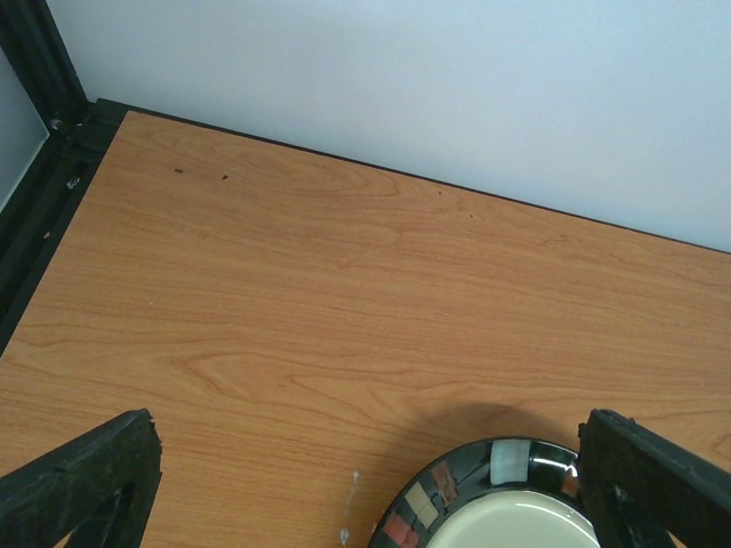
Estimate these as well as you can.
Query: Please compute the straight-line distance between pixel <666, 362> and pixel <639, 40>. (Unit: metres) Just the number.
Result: 0.254
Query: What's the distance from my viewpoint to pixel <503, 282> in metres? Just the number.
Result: 0.374
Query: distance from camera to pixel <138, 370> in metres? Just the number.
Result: 0.280
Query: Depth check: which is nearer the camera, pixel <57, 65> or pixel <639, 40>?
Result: pixel <639, 40>
